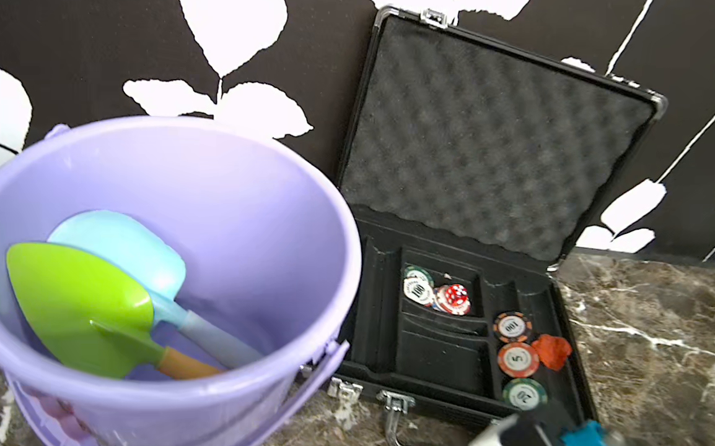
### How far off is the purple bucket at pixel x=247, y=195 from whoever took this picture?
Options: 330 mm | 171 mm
330 mm

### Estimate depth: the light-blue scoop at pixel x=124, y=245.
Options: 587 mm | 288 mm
288 mm

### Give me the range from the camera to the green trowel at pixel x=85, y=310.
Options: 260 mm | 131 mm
260 mm

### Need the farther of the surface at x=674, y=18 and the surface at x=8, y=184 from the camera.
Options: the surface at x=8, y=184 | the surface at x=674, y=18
the surface at x=674, y=18

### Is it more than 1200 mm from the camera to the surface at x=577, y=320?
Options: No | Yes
No

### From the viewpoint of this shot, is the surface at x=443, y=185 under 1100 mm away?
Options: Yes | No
Yes

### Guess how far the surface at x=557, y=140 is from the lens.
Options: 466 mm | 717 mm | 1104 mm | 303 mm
466 mm

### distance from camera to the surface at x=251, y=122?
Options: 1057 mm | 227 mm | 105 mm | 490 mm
490 mm

